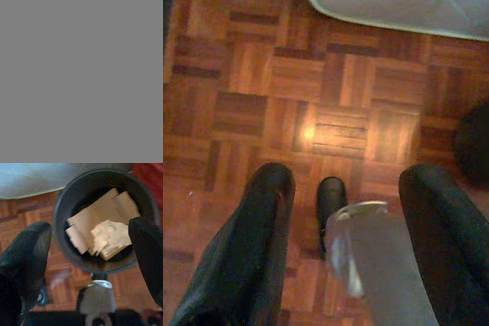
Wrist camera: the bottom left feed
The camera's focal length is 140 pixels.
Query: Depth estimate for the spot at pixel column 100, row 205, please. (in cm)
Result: 48.1
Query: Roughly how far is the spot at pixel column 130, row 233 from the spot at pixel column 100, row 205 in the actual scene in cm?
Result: 40.5
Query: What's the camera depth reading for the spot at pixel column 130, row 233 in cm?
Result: 9.8
